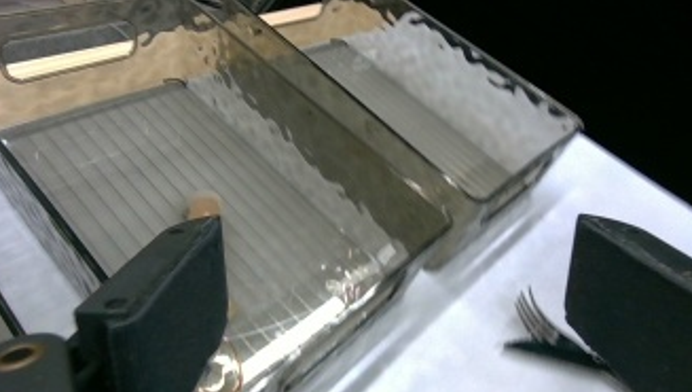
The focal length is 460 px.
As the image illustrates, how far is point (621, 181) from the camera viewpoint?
0.44 m

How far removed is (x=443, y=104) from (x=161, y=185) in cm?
25.8

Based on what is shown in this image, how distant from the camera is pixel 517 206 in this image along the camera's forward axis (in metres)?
0.38

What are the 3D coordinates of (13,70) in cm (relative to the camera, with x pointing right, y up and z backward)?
(-20.6, 7.7, -29.0)

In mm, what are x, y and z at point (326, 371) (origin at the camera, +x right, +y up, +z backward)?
(-10, -96, -248)

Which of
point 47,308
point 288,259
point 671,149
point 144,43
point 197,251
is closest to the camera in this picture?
point 197,251

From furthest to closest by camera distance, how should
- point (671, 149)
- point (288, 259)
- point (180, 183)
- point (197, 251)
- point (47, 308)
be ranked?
1. point (671, 149)
2. point (180, 183)
3. point (288, 259)
4. point (47, 308)
5. point (197, 251)

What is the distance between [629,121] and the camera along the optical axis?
0.82 metres

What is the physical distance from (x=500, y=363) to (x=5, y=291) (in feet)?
0.91

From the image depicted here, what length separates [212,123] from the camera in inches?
14.08

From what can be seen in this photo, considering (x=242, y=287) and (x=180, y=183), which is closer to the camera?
(x=242, y=287)

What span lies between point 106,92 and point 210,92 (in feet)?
0.24

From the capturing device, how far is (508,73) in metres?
0.37

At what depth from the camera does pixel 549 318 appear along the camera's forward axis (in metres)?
0.31

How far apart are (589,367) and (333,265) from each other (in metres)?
0.18

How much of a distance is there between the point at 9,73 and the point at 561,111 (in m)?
0.38

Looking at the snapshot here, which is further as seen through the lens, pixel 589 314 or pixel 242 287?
pixel 242 287

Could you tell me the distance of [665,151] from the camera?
800mm

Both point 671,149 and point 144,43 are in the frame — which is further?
point 671,149

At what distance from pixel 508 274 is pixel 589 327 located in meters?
0.25

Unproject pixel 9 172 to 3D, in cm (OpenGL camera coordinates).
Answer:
(-15.8, 1.1, -21.8)

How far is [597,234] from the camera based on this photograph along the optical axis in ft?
0.28

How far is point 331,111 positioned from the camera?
0.31 metres
